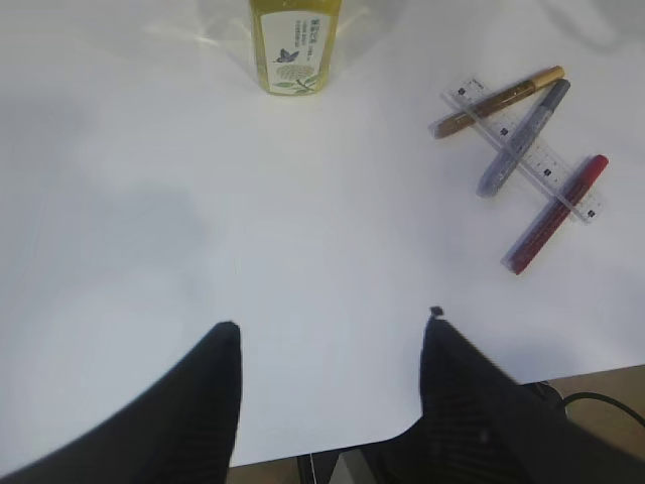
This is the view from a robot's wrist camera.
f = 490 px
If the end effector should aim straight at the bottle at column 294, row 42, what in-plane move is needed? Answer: left: 0.023 meters, up: 0.067 meters
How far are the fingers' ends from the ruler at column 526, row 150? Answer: ~0.374 meters
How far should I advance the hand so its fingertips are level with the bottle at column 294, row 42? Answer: ~0.260 meters
